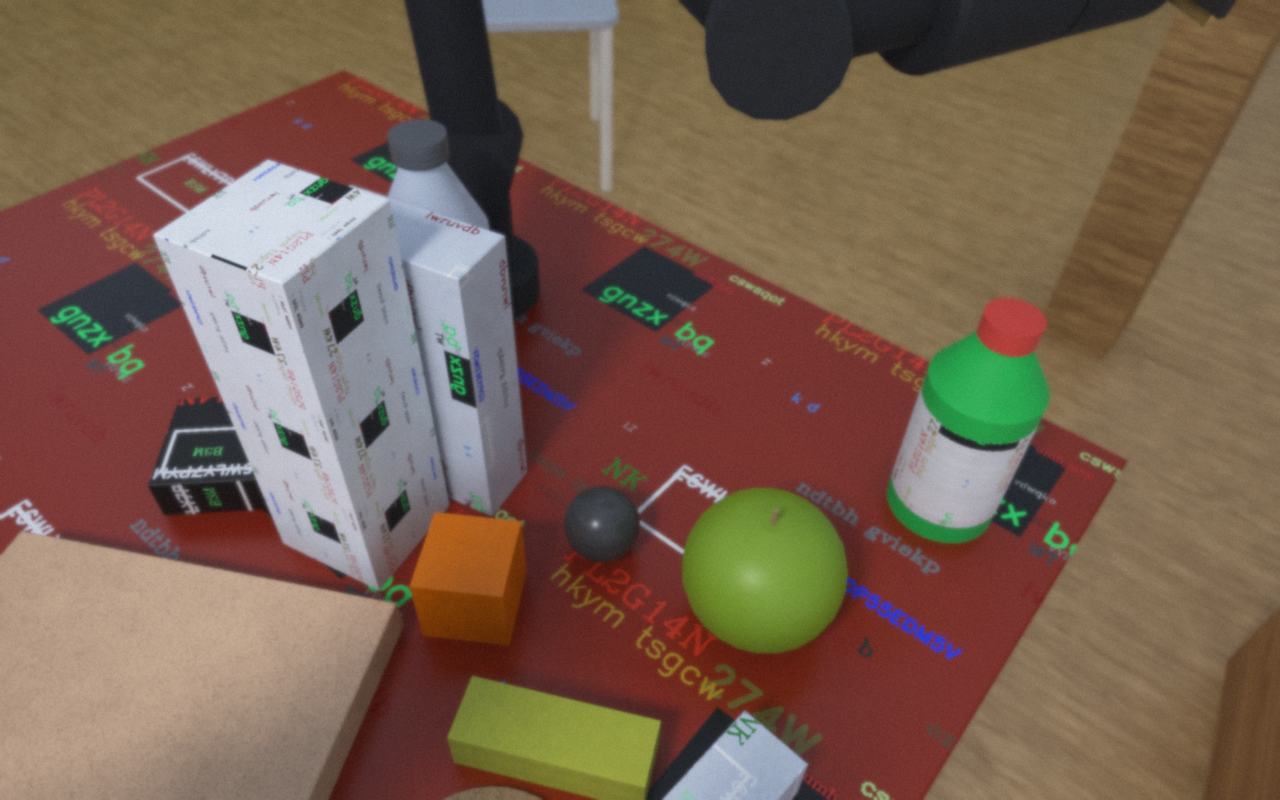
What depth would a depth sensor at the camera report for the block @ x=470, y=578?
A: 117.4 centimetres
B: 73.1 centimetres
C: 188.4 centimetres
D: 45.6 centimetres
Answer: D
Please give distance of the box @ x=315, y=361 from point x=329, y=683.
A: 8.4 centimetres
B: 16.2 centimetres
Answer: B
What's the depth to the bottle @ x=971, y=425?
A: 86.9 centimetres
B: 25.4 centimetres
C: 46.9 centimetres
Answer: C
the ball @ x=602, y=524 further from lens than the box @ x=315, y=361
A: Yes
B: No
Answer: A
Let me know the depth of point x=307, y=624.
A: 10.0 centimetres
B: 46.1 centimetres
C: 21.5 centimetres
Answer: B
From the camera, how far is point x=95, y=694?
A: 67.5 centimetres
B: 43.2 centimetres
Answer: B
